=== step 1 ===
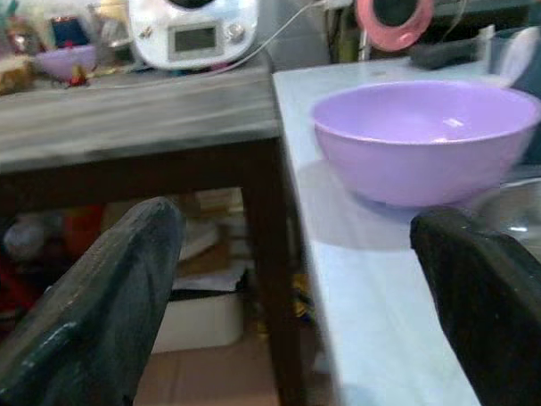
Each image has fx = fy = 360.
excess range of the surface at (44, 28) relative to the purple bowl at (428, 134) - 65.1 cm
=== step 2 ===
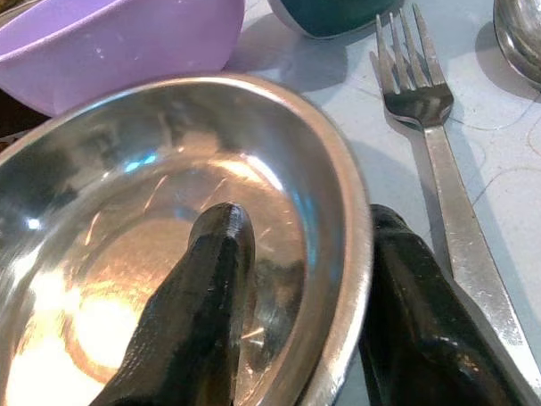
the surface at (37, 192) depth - 15.2 cm
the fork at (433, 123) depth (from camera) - 12.2 cm
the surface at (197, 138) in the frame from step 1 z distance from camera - 43.5 cm
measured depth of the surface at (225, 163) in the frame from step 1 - 46.7 cm
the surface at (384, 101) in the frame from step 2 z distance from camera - 13.8 cm
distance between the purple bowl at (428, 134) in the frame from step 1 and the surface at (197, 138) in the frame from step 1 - 26.6 cm
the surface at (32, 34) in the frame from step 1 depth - 92.4 cm
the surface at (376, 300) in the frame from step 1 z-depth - 17.4 cm
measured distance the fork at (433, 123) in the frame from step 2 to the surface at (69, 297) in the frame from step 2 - 14.7 cm
